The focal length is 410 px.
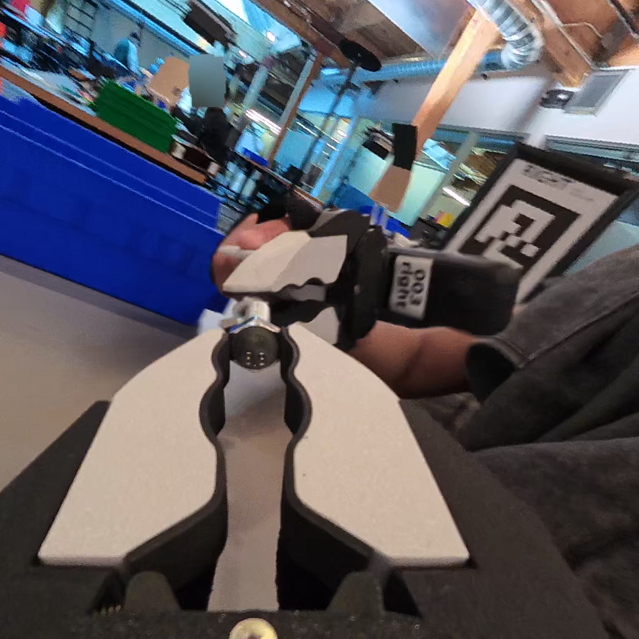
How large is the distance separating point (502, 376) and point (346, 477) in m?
0.395

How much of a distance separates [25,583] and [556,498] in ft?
1.112

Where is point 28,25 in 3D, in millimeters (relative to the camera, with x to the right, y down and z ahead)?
(-3445, -3416, 4718)

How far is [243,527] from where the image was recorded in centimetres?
22.1

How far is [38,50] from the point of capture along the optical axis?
466.5cm

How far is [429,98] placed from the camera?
433.8 cm

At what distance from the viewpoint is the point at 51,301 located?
307 millimetres

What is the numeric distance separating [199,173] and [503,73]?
491.5 cm

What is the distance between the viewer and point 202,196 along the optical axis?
54.4 centimetres

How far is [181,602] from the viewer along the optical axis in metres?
0.162

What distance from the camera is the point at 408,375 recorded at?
50.3 cm

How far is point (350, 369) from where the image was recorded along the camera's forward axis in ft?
0.348

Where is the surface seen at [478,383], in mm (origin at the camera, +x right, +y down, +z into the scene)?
(161, 72, 451)

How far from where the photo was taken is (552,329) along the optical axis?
0.394m

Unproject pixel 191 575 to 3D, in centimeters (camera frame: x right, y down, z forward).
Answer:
(-2.3, 4.7, 6.6)
